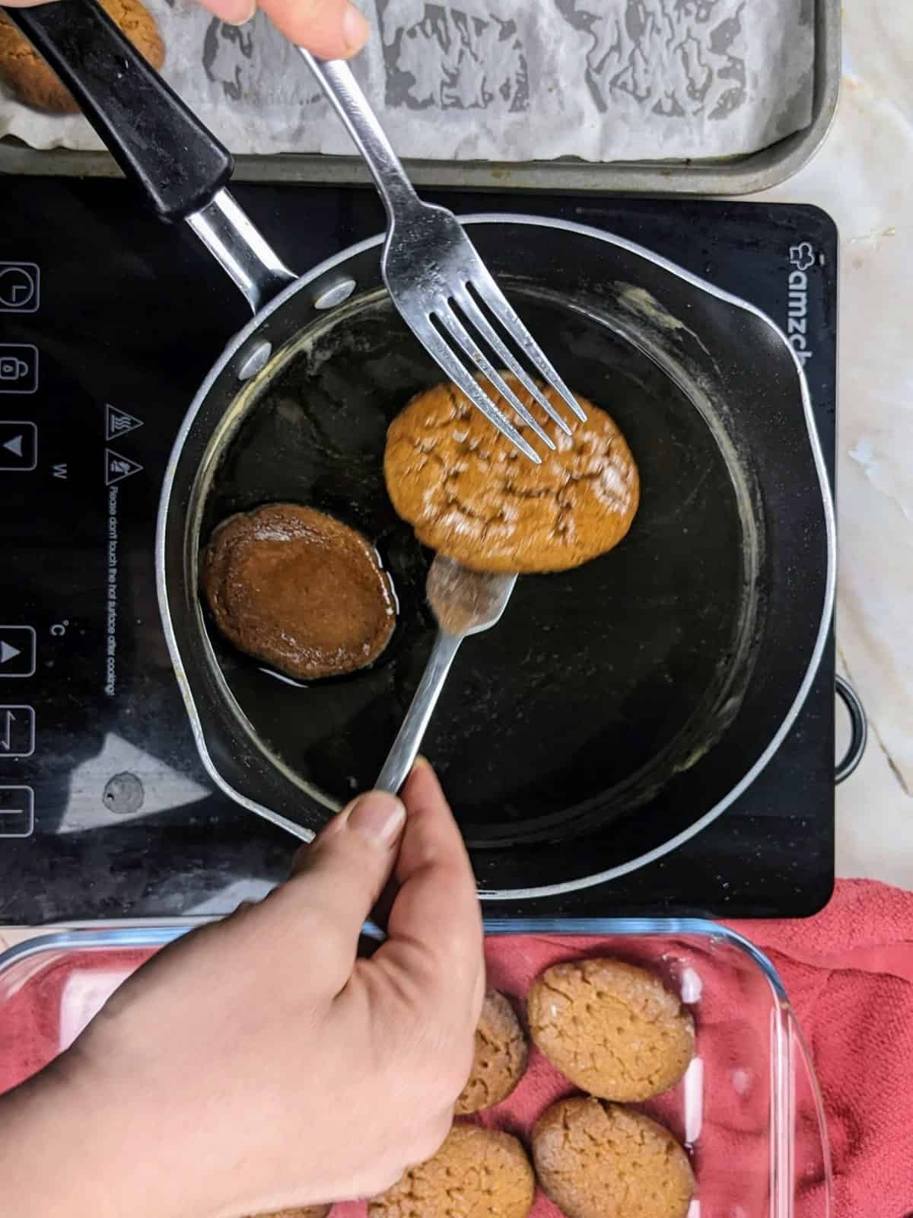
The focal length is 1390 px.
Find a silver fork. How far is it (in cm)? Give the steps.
Pixel: (444, 278)
Opposite edges: (298, 48), (547, 446)
Apparent size = sqrt((547 - 298)^2 + (446 - 48)^2) = 469 px
Real size ≈ 15.2 cm
Depth = focal length * real size / apparent size = 1390 * 15.2 / 469 = 45.0 cm
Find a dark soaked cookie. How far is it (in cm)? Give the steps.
Pixel: (298, 591)
Opposite edges: (211, 537), (386, 645)
Apparent size = sqrt((386 - 211)^2 + (645 - 537)^2) = 206 px
Real size ≈ 7.2 cm
Depth = focal length * real size / apparent size = 1390 * 7.2 / 206 = 48.6 cm
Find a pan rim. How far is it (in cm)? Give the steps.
Pixel: (663, 266)
Opposite edges: (166, 470), (833, 607)
Apparent size = sqrt((833 - 166)^2 + (607 - 470)^2) = 681 px
Real size ≈ 22.9 cm
Depth = focal length * real size / apparent size = 1390 * 22.9 / 681 = 46.7 cm
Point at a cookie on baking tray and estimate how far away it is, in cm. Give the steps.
Pixel: (610, 1028)
Opposite edges: (529, 986), (687, 1069)
Apparent size = sqrt((687 - 529)^2 + (1069 - 986)^2) = 178 px
Real size ≈ 6.7 cm
Depth = focal length * real size / apparent size = 1390 * 6.7 / 178 = 52.3 cm
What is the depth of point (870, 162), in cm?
52.7
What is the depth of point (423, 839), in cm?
43.1
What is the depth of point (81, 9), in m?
0.413
